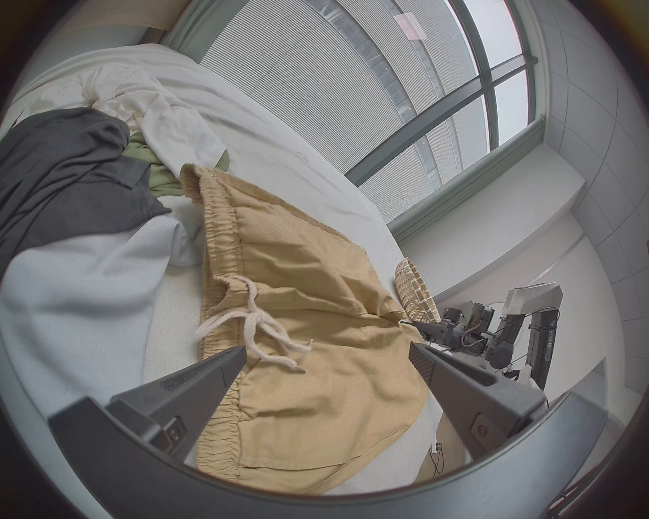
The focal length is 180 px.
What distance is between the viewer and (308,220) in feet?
1.156

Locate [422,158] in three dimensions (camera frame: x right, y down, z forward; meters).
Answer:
(0.868, -0.883, 1.282)

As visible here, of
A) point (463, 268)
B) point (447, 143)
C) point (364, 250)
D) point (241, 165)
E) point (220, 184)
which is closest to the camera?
point (220, 184)

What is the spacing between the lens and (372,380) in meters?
0.233

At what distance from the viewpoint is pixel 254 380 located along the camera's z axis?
0.122 m

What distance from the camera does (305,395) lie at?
0.482ft

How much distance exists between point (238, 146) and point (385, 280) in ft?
1.756

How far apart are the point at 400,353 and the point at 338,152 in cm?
135.3

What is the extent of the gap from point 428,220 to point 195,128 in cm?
213.7

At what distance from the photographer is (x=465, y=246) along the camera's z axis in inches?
62.34

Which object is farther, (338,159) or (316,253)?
(338,159)

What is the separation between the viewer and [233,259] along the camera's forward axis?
0.138 meters

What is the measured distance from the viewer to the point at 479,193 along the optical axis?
1549 mm

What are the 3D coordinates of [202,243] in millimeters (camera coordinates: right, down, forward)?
(-127, -16, 161)

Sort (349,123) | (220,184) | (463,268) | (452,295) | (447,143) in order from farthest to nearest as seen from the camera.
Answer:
(452,295), (463,268), (447,143), (349,123), (220,184)

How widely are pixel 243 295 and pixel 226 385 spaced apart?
0.254ft

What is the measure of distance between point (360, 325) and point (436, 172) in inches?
72.15

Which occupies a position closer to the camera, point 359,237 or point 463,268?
point 359,237

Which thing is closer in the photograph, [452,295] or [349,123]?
[349,123]

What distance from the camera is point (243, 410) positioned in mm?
99

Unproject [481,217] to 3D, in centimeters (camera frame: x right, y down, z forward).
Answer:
(175.9, -46.7, 150.4)

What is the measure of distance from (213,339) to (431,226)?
2.261 metres

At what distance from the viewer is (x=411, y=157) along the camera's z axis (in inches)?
49.28
